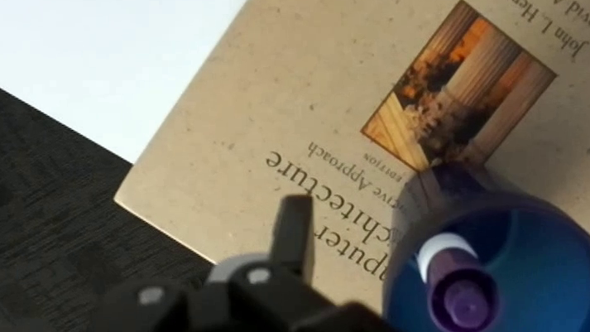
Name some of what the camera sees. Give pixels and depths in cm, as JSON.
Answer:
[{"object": "marker", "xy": [464, 299], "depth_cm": 14.2}]

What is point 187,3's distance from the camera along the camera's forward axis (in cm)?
33.9

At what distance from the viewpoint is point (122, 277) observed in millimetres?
1084

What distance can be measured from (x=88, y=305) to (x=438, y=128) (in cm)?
98.1

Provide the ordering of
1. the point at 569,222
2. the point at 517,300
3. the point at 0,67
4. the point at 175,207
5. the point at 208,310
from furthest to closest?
the point at 0,67 > the point at 175,207 > the point at 517,300 > the point at 569,222 > the point at 208,310

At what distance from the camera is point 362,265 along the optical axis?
0.272m

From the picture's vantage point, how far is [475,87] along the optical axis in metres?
0.247

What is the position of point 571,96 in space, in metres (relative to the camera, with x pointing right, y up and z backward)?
(0.116, 0.029, -0.244)

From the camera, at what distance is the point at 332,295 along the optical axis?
27.8 centimetres

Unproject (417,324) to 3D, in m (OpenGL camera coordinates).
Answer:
(0.038, -0.049, -0.187)

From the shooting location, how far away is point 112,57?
1.150 feet

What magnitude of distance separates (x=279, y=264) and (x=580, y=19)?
0.182 metres

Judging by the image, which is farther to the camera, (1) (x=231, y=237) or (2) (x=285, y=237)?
(1) (x=231, y=237)

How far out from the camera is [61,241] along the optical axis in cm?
107.2

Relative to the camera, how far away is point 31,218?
1.064 m

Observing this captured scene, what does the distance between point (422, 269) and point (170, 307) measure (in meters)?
0.087

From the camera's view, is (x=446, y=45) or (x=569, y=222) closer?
(x=569, y=222)

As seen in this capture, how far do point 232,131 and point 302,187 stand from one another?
0.038 m
